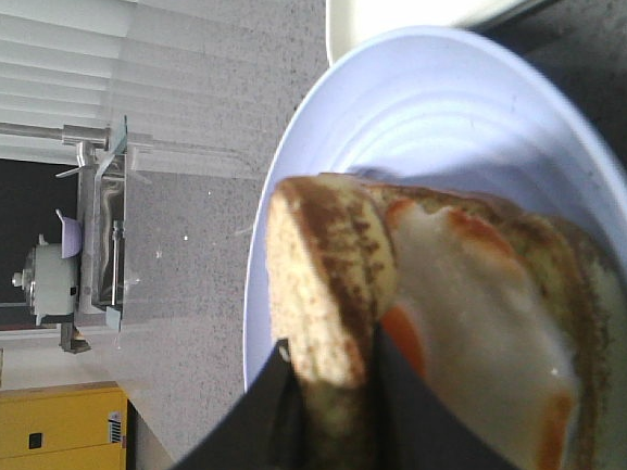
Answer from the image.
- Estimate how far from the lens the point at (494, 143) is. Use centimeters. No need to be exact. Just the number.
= 16
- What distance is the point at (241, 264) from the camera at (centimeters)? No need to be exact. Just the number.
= 37
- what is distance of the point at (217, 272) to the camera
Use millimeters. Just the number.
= 419
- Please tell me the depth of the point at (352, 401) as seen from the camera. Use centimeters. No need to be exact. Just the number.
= 9
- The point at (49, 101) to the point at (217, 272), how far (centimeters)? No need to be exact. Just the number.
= 117
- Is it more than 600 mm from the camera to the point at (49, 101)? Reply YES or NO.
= YES
